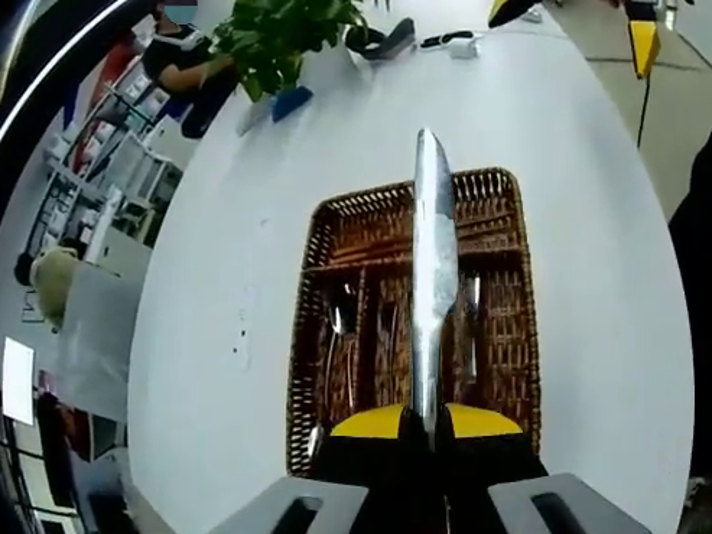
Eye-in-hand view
<question>how far is the surface at column 485, row 209 from the surface at column 254, row 67 in real life
Round it. Tell me briefly.</question>
<answer>That's roughly 21 inches.</answer>
<question>Is it the case that the surface at column 578, row 443 lies farther from the camera than the surface at column 600, row 218?</question>
<answer>Nope</answer>
<question>Can you tell how far the surface at column 485, row 209 is from the camera? Round it. Tell me briefly.</question>
<answer>It's 13 inches away.</answer>
<question>depth of the surface at column 485, row 433
Round it. Tell me briefly.</question>
<answer>Around 3 inches.</answer>
<question>How far is the surface at column 247, row 501 from me, looking through this camera? Round it. Tell me briefly.</question>
<answer>Maybe 14 inches.</answer>
<question>is the camera less than 44 inches away from the surface at column 254, row 67</question>
<answer>Yep</answer>
<question>What's the distance from my viewpoint to the surface at column 406, row 165? Round it. Tell me briefly.</question>
<answer>I'd say 17 inches.</answer>
